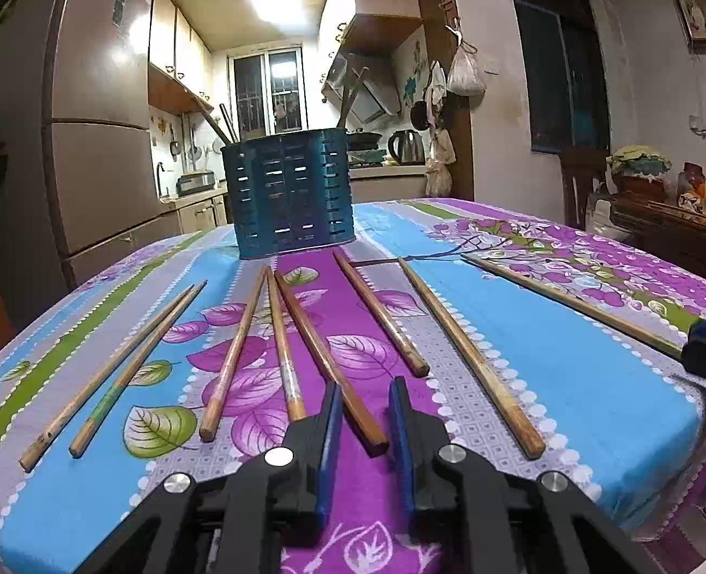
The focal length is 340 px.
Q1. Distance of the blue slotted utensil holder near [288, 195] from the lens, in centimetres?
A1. 36.9 centimetres.

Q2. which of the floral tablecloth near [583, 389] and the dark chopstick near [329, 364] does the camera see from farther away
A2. The dark chopstick.

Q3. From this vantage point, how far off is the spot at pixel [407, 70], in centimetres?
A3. 177.7 centimetres.

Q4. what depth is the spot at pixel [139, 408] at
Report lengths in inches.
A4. 5.3 inches.

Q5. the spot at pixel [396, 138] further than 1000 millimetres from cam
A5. Yes.

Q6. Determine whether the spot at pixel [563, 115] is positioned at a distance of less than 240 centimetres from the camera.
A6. Yes.

